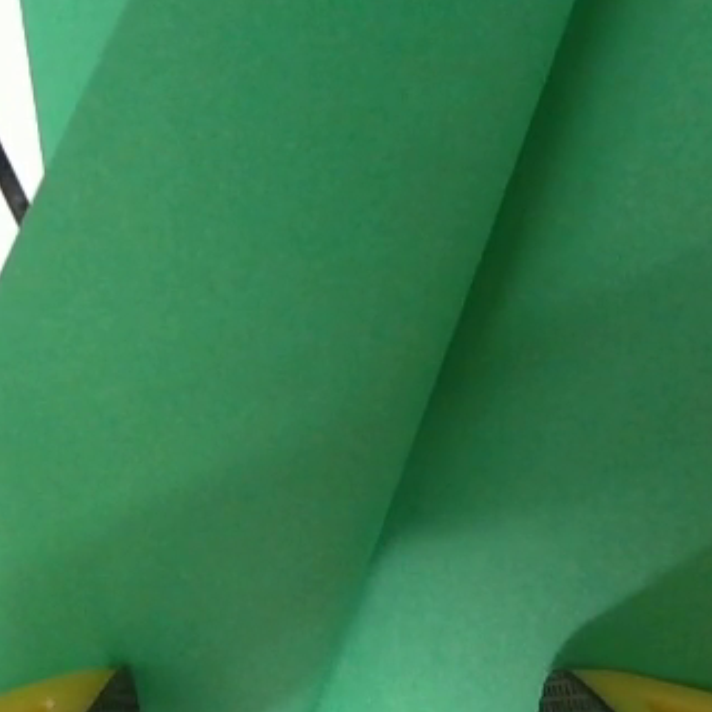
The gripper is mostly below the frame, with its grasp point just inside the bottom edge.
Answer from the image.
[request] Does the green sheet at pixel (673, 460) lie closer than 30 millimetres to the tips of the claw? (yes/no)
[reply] no
